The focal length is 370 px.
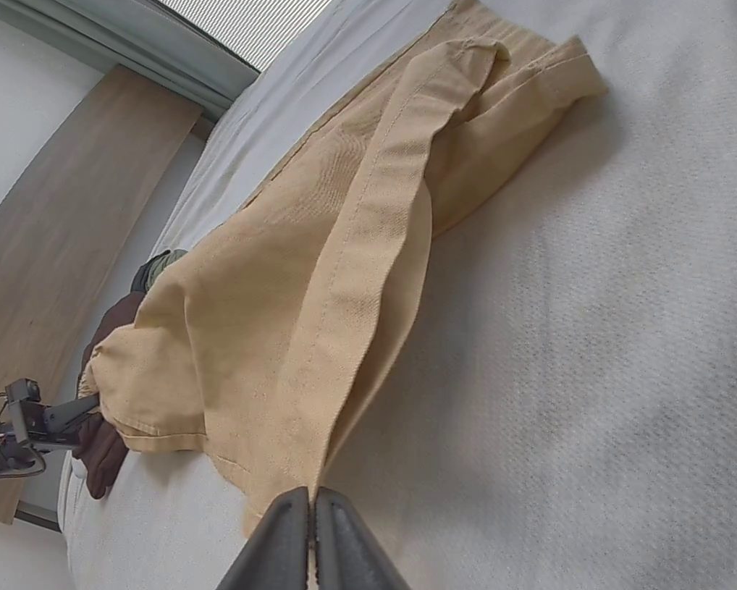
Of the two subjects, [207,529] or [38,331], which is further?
[38,331]

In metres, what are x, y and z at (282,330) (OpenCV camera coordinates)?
(-0.048, 0.020, 0.207)

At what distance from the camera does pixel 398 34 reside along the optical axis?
1.145 feet

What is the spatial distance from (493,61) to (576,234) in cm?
8.2

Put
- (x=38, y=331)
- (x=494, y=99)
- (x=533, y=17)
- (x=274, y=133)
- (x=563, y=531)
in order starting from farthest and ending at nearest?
(x=38, y=331), (x=274, y=133), (x=533, y=17), (x=494, y=99), (x=563, y=531)

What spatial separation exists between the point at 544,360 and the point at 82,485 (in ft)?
2.553

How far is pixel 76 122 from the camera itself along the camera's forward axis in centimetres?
93.4

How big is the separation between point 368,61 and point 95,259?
0.960 metres

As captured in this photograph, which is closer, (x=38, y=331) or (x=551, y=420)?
(x=551, y=420)

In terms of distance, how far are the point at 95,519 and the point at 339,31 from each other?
86.5cm

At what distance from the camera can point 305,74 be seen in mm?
557

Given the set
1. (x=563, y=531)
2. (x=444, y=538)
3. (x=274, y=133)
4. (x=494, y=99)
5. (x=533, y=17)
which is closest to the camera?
(x=563, y=531)

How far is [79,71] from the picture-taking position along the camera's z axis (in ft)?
3.379

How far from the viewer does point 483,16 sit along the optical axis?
0.235 metres

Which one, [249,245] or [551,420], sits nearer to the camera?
[551,420]

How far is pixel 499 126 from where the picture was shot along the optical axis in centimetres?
14.2

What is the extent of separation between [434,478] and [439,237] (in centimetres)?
10.8

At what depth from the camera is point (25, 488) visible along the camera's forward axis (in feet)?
2.127

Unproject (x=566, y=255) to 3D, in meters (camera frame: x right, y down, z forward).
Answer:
(0.071, -0.014, 0.128)

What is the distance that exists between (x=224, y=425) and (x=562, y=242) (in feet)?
0.745

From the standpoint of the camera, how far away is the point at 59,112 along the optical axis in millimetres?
952

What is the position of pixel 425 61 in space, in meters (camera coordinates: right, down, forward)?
(0.026, -0.097, 0.142)

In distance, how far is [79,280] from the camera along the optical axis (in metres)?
0.856
